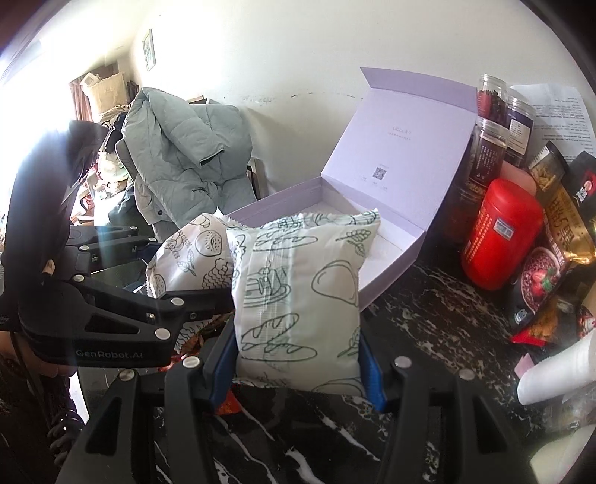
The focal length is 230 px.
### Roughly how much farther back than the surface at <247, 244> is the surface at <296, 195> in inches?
~11.4 inches

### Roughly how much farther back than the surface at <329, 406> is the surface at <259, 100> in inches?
~19.6 inches

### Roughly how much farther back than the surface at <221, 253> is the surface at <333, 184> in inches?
~10.3 inches

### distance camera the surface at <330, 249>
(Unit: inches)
~3.9 inches

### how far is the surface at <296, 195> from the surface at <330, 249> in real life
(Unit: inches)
~12.7 inches

